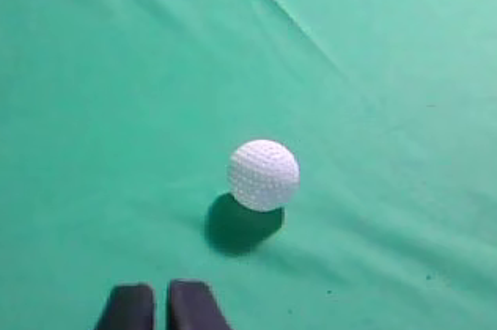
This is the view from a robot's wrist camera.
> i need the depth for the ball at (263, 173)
The ball at (263, 173) sits about 41.6 centimetres away.
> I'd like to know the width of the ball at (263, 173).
Something like 3.7 centimetres.
